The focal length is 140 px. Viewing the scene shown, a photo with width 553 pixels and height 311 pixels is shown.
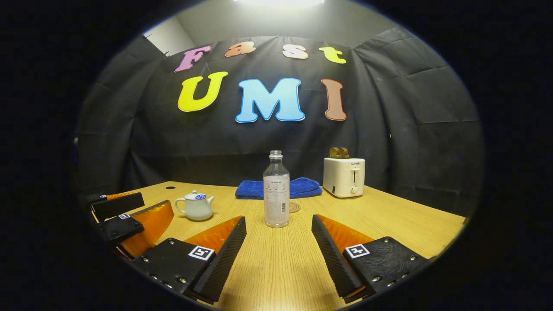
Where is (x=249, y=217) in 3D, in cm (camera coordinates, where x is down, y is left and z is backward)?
(18.7, 8.0, -35.2)

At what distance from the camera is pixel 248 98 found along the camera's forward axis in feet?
2.005

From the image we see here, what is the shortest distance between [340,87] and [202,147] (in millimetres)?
825

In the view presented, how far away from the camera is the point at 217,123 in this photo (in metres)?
0.632

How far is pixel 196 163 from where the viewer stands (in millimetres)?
651

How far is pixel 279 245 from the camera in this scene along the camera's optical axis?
0.228m

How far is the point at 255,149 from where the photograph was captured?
0.641 metres

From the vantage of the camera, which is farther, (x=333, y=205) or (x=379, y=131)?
(x=379, y=131)

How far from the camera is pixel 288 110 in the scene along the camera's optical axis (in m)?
0.616

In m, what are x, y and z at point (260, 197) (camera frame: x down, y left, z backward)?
(0.159, 0.062, -0.485)

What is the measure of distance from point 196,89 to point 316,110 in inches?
27.39

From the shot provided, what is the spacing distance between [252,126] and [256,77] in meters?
0.313

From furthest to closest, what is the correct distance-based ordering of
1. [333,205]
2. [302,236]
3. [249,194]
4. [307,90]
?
1. [307,90]
2. [249,194]
3. [333,205]
4. [302,236]

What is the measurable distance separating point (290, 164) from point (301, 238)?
1.399 feet

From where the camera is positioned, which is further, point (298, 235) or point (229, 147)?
point (229, 147)

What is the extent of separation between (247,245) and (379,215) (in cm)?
33.7

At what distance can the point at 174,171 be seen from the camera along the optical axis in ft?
2.063

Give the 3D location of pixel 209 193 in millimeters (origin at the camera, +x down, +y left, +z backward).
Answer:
(173, 302, -543)

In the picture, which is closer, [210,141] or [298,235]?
[298,235]

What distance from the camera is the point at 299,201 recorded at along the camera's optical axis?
450 millimetres

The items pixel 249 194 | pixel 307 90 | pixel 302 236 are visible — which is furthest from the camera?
pixel 307 90

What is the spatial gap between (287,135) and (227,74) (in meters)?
0.533

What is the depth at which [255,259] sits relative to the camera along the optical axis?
0.187 m
